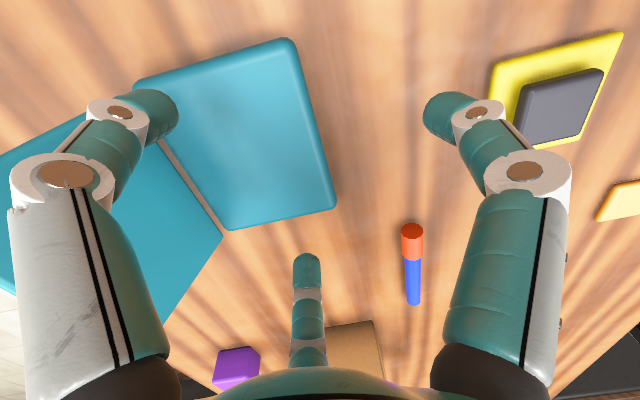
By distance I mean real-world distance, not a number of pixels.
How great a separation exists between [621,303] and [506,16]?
0.520 metres

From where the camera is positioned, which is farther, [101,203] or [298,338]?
[298,338]

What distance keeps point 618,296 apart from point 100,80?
680mm

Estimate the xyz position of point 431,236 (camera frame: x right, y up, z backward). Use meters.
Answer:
(0.123, -0.040, -0.295)

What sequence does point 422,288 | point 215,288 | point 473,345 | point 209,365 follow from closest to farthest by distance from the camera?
1. point 473,345
2. point 215,288
3. point 422,288
4. point 209,365

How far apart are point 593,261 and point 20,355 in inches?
130.97

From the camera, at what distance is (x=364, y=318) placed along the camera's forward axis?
40.8cm

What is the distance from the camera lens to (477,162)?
0.081 m

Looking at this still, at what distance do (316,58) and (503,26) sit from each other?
0.120 metres

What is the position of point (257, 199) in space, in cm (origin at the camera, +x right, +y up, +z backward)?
(-5.3, 0.0, -22.6)

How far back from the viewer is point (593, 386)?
1292mm

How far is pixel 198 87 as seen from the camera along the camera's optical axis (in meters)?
0.167

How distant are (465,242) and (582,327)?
15.10 inches

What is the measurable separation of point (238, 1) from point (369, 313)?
393 mm

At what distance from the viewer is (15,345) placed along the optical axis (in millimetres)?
1938

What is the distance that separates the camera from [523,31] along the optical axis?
0.172 metres

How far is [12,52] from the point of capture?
16.5 cm

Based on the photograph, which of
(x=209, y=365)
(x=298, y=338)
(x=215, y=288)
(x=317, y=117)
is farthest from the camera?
(x=209, y=365)

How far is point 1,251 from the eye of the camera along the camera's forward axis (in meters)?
0.116

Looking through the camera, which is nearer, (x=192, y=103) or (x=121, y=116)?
(x=121, y=116)

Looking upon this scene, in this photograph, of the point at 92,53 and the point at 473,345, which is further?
the point at 92,53

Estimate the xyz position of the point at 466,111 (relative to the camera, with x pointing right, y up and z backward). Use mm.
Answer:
(52, 32, -95)

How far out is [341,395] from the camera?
0.095 ft
